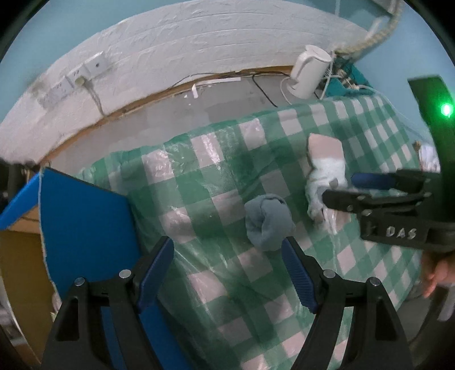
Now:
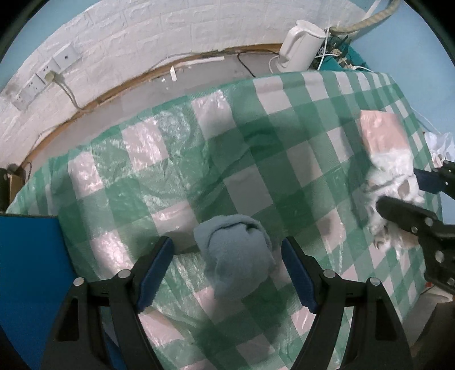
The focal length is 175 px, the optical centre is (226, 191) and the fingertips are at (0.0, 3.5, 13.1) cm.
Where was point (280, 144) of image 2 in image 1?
[294, 155]
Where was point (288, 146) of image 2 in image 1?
[299, 157]
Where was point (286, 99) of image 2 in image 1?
[298, 125]
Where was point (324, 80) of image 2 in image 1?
[326, 109]
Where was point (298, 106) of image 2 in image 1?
[307, 130]
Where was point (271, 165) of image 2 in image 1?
[288, 169]
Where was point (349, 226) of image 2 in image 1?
[346, 219]
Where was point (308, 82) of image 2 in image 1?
[314, 112]
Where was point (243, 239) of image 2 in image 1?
[279, 207]
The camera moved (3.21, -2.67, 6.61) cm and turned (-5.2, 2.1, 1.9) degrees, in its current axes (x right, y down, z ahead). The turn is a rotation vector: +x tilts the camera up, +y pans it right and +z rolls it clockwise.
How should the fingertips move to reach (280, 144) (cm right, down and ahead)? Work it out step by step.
Match in image 1: (294, 155)
Lens distortion: small
With the camera's turn undone = (294, 155) rotated by (5.2, -2.1, -1.9) degrees = (287, 137)
Parallax in x = 287 - 280 = 7 px, too small to triangulate
Depth ≈ 13.9 cm
Right of the camera ≈ 4.6 cm
Down from the camera ≈ -4.0 cm
From the fingertips = (right, down, depth) - fingertips = (4.6, -4.0, 13.9) - (0.0, 3.5, 13.1) = (4.6, -7.5, 0.8) cm
Between the fingers? no
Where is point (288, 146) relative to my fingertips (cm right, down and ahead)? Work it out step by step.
Match in image 1: (299, 157)
Lens distortion: small
With the camera's turn undone = (299, 157) rotated by (5.2, -2.1, -1.9) degrees = (292, 138)
Parallax in y = 138 - 146 = -8 px, too small to triangulate
Depth ≈ 14.0 cm
Right of the camera ≈ 5.3 cm
Down from the camera ≈ -3.9 cm
From the fingertips = (right, down, depth) - fingertips = (5.3, -3.9, 14.0) - (0.0, 3.5, 13.1) = (5.3, -7.4, 0.9) cm
Between the fingers? no
